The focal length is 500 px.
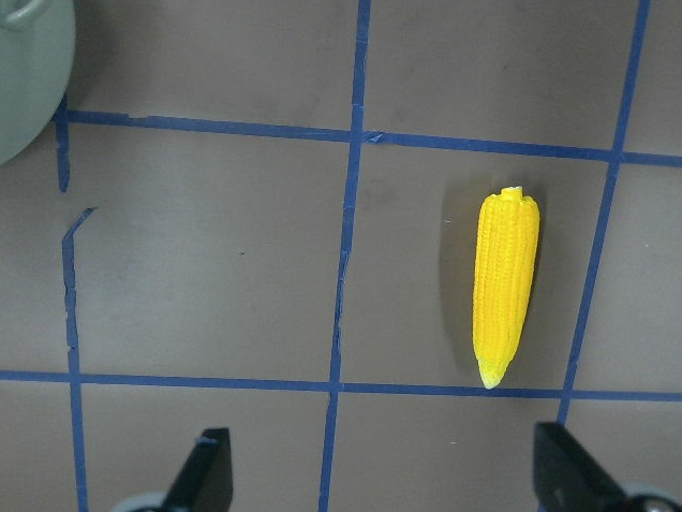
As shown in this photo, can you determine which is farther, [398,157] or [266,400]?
[266,400]

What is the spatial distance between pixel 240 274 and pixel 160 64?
0.188 meters

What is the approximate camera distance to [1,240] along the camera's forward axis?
0.432 meters

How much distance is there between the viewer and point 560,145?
445mm

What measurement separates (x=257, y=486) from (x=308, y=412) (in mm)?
100

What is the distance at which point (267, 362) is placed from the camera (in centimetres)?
47.9

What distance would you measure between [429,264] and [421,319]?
5.5 centimetres

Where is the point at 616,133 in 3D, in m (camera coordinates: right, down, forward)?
(0.246, -0.110, 0.445)

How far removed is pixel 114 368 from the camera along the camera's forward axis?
0.469 meters

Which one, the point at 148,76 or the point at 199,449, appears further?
the point at 148,76

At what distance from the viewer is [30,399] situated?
0.472 meters

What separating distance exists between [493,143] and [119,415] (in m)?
0.435

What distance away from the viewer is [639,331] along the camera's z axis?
49.8 centimetres

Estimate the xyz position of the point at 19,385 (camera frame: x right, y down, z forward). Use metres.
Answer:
(-0.303, 0.123, 0.467)

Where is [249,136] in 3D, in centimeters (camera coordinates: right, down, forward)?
(-7.8, -10.1, 42.5)

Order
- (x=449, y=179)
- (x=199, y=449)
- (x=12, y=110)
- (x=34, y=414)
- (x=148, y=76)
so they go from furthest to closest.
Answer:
(x=34, y=414) → (x=449, y=179) → (x=148, y=76) → (x=12, y=110) → (x=199, y=449)

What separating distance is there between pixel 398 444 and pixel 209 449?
41.8 centimetres

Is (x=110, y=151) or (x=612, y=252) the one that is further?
(x=612, y=252)

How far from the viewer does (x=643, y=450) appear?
535 mm

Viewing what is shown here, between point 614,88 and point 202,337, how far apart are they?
1.422 ft

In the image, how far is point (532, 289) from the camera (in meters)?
0.479

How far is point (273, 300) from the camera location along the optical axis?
0.463 meters

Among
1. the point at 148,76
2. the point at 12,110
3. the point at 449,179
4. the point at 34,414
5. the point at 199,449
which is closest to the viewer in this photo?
the point at 199,449
